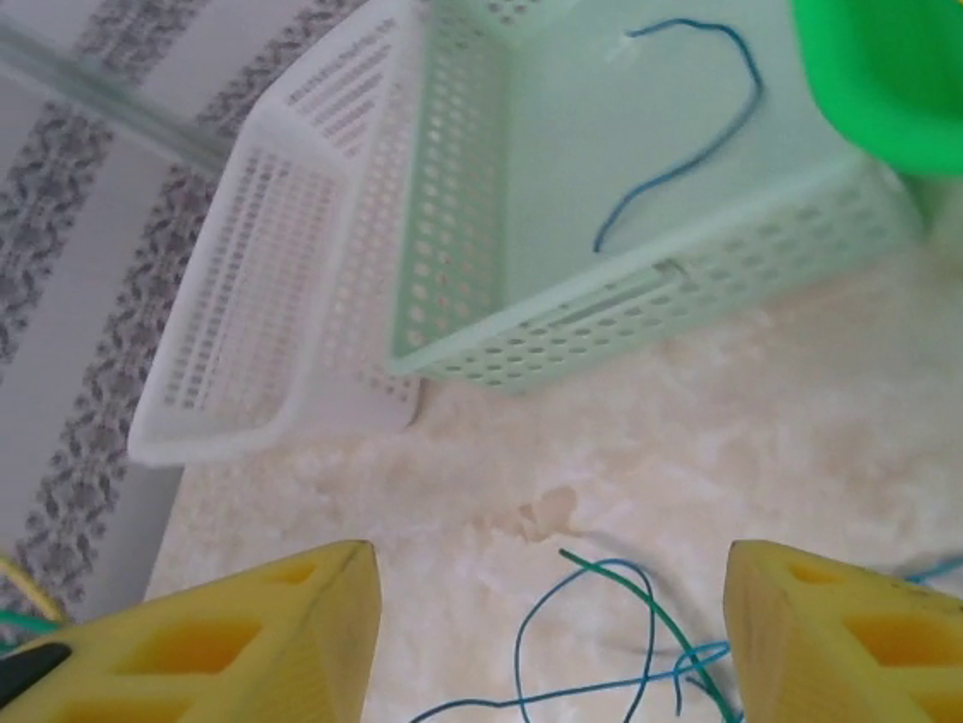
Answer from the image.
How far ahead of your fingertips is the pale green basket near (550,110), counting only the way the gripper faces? Around 424 millimetres.
